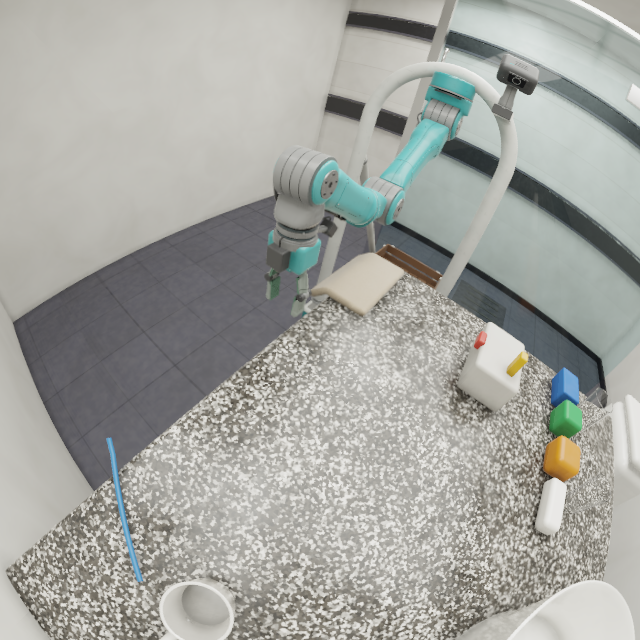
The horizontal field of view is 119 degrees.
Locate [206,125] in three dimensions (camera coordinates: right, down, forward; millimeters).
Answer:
(-817, -1401, 1804)

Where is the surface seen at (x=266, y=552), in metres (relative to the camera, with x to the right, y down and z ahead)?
(-0.063, 0.274, 0.286)

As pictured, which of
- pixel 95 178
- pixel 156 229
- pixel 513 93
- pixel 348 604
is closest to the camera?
pixel 348 604

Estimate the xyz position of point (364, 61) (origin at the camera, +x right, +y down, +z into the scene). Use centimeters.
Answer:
(42.4, -246.5, 218.4)

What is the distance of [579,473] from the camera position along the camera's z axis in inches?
16.44

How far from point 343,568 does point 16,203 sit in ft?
6.65

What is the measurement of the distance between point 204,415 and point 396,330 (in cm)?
38.9

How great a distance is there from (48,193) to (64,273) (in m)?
0.56

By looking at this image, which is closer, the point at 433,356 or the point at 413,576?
the point at 413,576

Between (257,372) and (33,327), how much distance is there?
6.046 ft

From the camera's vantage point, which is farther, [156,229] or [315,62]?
[315,62]

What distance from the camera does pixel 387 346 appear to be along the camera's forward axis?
1.840 ft

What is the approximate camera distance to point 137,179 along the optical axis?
1.63m

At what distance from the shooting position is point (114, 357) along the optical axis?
4.409 feet

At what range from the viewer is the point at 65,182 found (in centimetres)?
120.1

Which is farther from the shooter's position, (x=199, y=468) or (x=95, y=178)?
(x=95, y=178)

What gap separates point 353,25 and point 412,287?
300.1 centimetres

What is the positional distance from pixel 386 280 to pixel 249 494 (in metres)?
0.52

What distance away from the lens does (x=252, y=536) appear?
0.974 feet

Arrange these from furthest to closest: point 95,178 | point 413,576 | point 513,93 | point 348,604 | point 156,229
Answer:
point 156,229, point 95,178, point 513,93, point 413,576, point 348,604

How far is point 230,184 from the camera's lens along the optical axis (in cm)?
238.4

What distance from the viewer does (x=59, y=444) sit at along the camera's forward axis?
0.89 m

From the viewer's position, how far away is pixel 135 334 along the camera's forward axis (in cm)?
147.4
